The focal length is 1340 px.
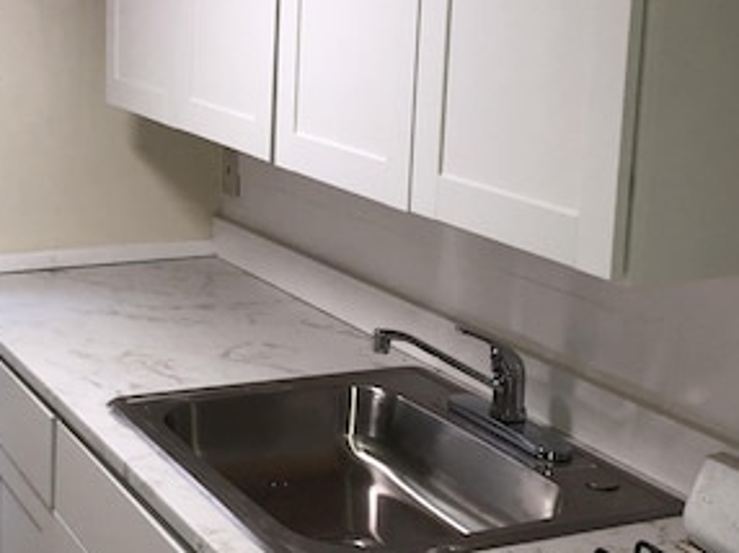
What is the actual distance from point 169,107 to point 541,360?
34.7 inches

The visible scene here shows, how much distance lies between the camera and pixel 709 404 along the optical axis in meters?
1.93

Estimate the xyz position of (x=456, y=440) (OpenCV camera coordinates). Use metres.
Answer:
(0.14, 0.26, 2.20)

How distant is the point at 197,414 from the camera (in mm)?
2246

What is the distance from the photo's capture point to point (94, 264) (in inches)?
120

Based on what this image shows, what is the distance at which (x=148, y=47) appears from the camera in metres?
2.63

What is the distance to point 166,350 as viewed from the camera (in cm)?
247

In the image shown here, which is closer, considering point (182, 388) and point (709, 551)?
point (709, 551)

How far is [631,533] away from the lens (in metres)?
1.83

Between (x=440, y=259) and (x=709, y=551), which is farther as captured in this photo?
(x=440, y=259)

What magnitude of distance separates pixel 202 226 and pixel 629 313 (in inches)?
55.6

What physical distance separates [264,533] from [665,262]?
60 centimetres

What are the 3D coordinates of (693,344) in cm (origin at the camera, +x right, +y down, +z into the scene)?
(45, 9, 194)

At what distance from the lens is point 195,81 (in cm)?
246

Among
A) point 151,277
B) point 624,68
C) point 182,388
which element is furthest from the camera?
point 151,277

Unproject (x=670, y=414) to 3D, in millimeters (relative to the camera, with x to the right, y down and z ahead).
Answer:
(420, 193, 1977)

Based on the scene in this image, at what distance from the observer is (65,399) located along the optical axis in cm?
218

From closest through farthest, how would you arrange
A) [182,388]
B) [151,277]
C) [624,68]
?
[624,68] → [182,388] → [151,277]

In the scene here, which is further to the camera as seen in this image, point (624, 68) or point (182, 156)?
point (182, 156)

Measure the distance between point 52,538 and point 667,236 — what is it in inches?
48.5

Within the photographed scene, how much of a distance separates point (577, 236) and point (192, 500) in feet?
2.09

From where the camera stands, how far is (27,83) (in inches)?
114

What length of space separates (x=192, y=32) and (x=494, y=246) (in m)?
0.68
